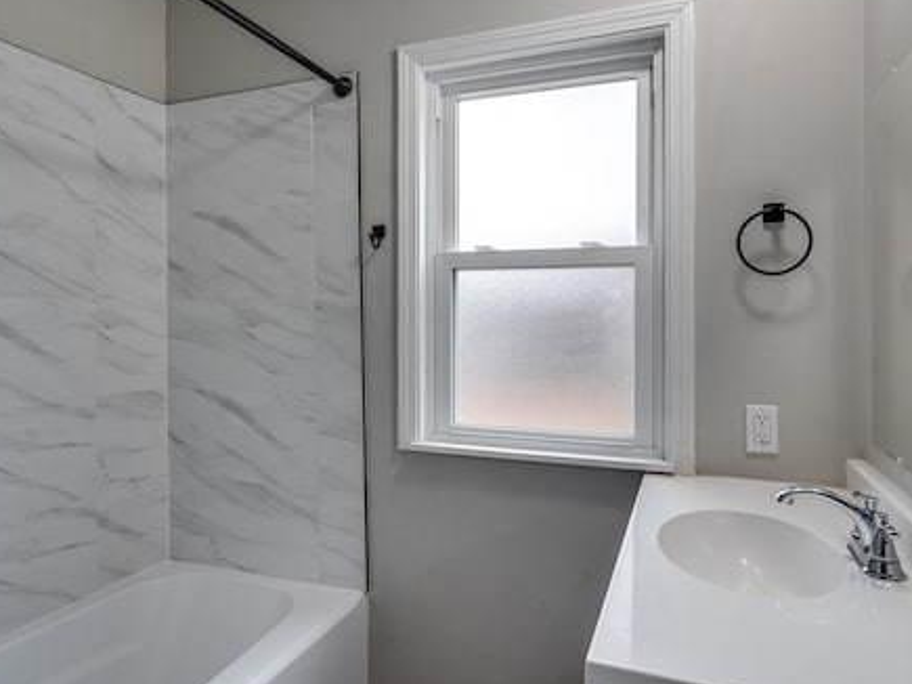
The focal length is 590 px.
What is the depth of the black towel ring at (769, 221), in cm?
149.8
